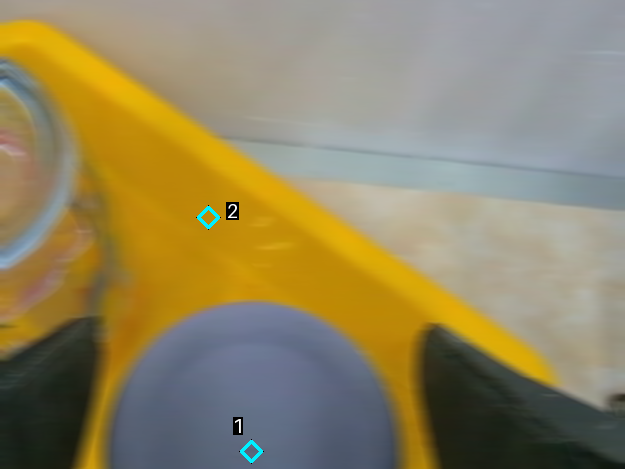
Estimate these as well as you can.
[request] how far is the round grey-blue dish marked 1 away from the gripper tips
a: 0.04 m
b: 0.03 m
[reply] a: 0.04 m
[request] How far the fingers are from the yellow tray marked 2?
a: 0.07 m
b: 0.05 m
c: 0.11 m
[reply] c: 0.11 m
